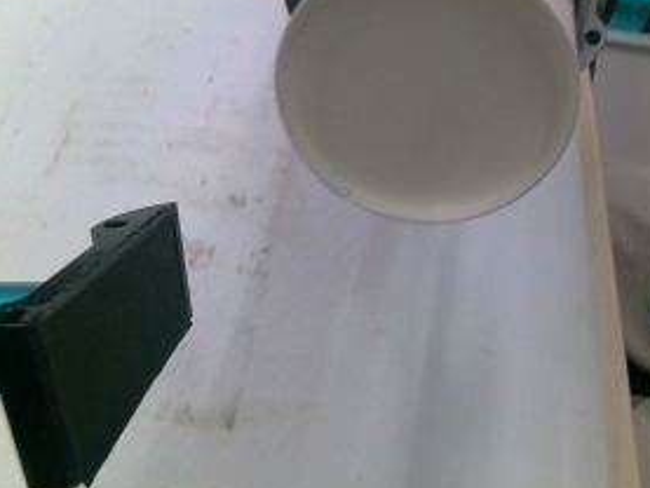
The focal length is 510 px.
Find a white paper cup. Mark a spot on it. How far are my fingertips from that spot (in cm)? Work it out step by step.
Where the fingertips would meet: pixel (419, 251), depth ~ 11.4 cm
White paper cup: pixel (428, 69), depth ~ 9.1 cm
Ahead = object depth - fingertip depth = 9.1 - 11.4 = -2.3 cm
Right of the fingertips ~ 0.0 cm
Down from the fingertips ~ -3.4 cm
Total distance = sqrt(ahead**2 + right**2 + down**2) = sqrt((-2.3)**2 + 0.0**2 + (-3.4)**2) = 4.1 cm
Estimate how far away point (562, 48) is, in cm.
8.6
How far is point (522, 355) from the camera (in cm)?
20.4
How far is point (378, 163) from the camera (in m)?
0.102
